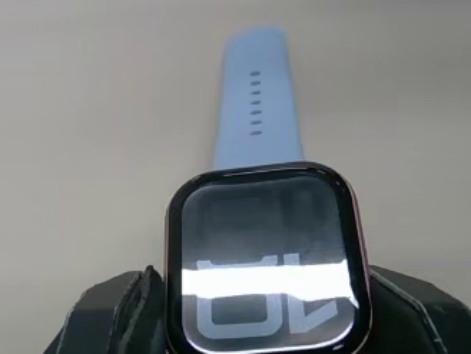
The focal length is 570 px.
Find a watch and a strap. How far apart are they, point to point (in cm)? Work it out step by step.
Watch: pixel (266, 308), depth ~ 9.3 cm
Strap: pixel (258, 132), depth ~ 14.5 cm
Gap in the image plane ~ 4.0 cm
Depth gap = 14.5 - 9.3 = 5.2 cm
Total distance = sqrt(gap in the image plane**2 + depth gap**2) = sqrt(4.0**2 + 5.2**2) = 6.6 cm
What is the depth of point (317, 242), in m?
0.099
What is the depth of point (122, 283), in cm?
9.4
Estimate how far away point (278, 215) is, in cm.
10.4
